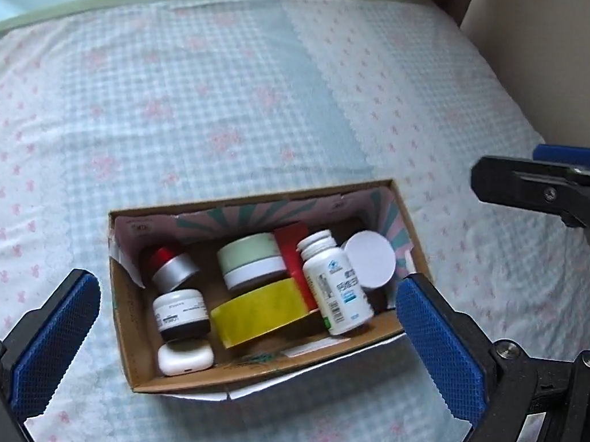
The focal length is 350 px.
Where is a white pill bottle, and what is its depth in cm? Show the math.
Position in the image: (335, 284)
Opposite edges: (311, 291), (355, 272)
Span in pixels = sqrt((355 - 311)**2 + (291 - 272)**2) = 48 px
True span ~ 4.9 cm
Depth = focal length * true span / span in pixels = 350 * 4.9 / 48 = 35.7 cm
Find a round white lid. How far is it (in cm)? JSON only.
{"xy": [370, 261], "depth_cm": 38.0}
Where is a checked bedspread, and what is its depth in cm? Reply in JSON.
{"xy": [191, 122], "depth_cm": 50.2}
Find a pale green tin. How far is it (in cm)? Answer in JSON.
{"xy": [250, 255], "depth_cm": 35.6}
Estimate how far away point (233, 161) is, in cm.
47.9
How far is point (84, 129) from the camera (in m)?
0.47
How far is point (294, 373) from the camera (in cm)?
27.9
